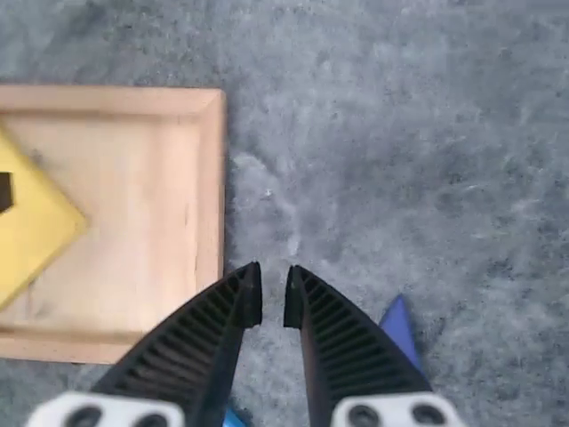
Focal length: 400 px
- Distance, the point at (97, 78) to the point at (404, 339), in mm? Roughly is fine. Leave out the unit.
= 179
- Pick the farther one: the point at (220, 310) or the point at (189, 150).
= point at (189, 150)
- Estimate the distance from the camera to the point at (308, 236). I need it in mm. Roughly is fine. Leave out the unit.
= 181
